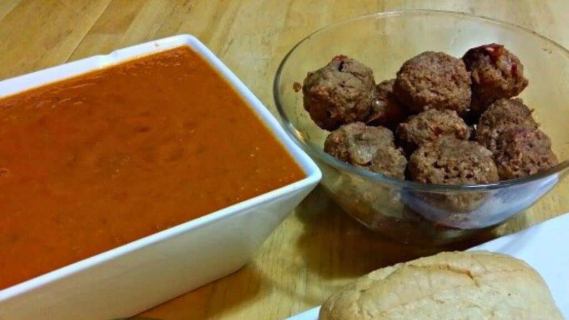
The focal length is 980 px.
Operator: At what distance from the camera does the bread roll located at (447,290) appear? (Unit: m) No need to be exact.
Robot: 0.45 meters
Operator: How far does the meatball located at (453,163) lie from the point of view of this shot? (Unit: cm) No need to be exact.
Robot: 49 centimeters
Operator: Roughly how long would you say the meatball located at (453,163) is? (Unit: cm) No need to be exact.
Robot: 4 centimeters
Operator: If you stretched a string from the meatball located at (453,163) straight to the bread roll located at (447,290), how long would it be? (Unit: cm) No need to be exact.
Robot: 7 centimeters
